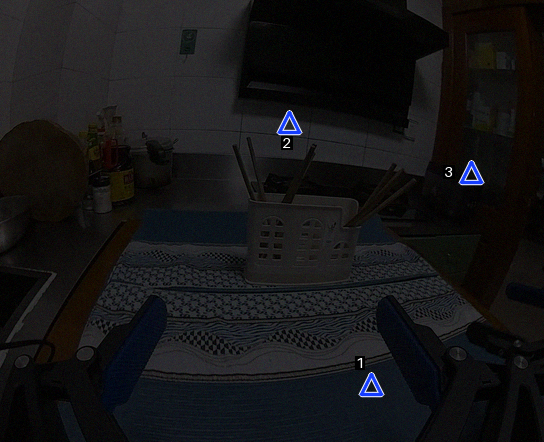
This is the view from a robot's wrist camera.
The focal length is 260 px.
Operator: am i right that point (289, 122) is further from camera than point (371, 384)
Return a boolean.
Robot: true
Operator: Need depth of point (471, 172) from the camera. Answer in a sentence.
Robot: It's 117.3 centimeters away.
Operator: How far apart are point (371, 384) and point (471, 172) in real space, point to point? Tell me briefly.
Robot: Around 145.4 centimeters, point to point.
